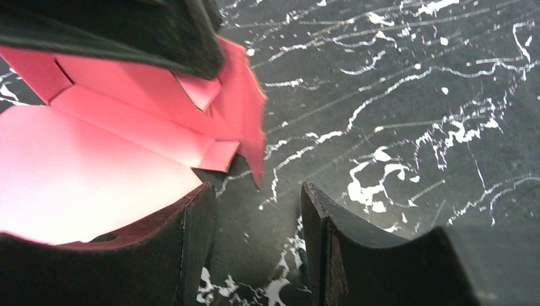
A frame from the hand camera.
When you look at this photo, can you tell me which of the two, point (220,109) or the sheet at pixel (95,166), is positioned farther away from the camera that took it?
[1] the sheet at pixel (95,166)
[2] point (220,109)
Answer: [1]
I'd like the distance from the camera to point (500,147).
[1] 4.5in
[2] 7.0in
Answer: [2]
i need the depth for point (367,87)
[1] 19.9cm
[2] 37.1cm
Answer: [1]
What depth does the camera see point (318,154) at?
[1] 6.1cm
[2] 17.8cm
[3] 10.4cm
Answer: [2]
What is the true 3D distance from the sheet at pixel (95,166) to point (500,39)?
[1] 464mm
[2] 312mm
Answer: [2]
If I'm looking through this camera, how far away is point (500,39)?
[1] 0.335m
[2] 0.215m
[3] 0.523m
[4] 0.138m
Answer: [2]
